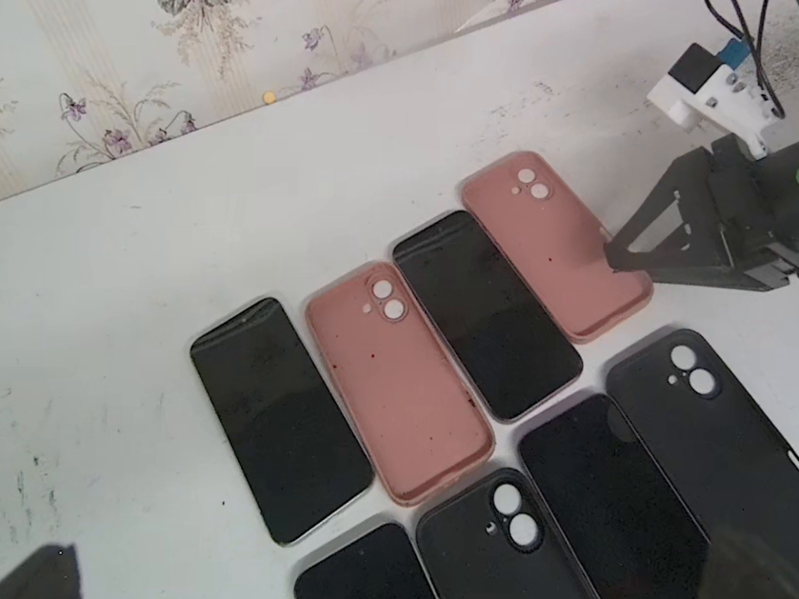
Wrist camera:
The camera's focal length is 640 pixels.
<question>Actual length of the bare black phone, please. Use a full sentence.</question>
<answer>The real-world length of the bare black phone comes to approximately 14.4 centimeters.</answer>
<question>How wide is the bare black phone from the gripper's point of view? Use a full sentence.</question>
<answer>The real-world width of the bare black phone is close to 7.1 centimeters.</answer>
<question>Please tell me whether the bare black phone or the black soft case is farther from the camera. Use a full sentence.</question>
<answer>Of the bare black phone and the black soft case, the more distant from the viewpoint is the bare black phone.</answer>
